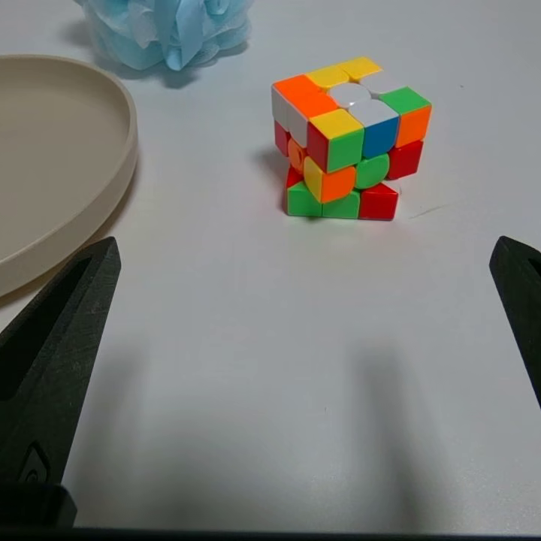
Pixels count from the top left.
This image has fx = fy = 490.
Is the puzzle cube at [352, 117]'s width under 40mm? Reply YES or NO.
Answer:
NO.
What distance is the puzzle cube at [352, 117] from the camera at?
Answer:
The camera is 0.222m from the puzzle cube at [352, 117].
